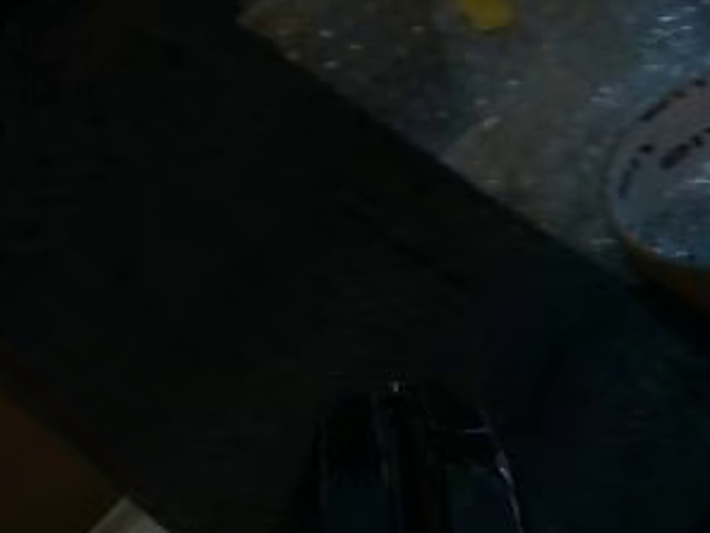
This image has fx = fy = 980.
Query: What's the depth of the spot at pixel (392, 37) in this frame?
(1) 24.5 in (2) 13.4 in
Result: 2
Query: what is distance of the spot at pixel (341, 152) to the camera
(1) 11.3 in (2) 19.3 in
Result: 1
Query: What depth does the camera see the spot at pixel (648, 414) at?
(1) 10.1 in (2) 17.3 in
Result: 1
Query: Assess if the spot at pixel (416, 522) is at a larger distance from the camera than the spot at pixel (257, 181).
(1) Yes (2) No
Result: 2
